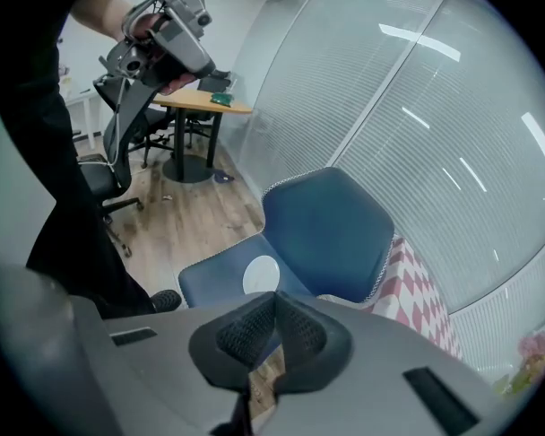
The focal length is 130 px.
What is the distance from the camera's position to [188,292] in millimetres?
369

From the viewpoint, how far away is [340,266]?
0.403 meters

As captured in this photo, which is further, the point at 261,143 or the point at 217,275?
the point at 261,143

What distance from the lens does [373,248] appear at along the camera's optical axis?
0.346 m

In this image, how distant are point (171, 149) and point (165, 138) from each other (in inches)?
14.69

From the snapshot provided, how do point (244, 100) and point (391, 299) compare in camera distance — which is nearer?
point (391, 299)

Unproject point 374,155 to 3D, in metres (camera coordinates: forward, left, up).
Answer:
(0.586, -0.529, 0.333)

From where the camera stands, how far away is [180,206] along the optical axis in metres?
1.069

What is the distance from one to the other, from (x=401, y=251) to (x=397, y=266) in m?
0.129

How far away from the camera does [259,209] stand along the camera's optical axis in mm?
1470

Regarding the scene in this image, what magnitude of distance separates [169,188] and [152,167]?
445 millimetres

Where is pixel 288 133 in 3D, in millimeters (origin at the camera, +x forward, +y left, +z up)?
(1000, -122, 679)

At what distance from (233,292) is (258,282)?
3.77 inches

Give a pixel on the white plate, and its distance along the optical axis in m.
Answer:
[261, 274], 0.487 m

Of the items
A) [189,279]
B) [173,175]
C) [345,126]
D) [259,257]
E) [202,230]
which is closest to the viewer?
[189,279]

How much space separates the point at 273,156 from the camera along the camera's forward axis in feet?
3.885

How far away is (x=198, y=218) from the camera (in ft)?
3.547

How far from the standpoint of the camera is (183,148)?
3.409ft
